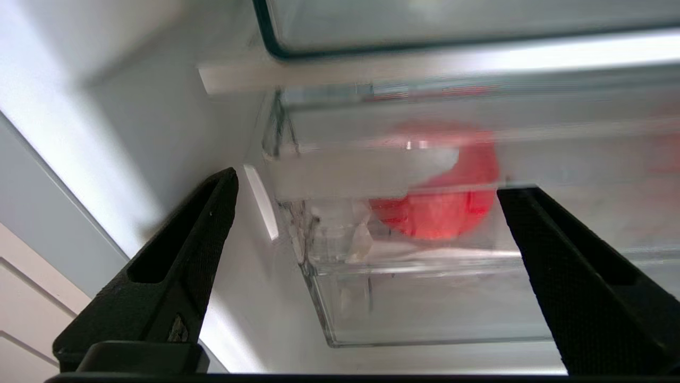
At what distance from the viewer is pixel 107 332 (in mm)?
65

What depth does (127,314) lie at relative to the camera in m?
0.067

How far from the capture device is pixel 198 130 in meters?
0.111
